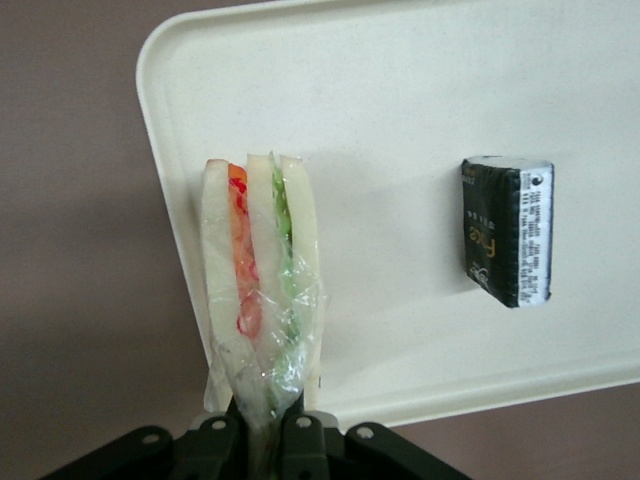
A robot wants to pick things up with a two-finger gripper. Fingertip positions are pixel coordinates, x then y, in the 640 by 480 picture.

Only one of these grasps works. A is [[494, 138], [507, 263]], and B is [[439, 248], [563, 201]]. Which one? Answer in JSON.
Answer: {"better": "B", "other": "finger_hits_object"}

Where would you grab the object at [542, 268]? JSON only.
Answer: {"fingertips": [[445, 252], [556, 198]]}

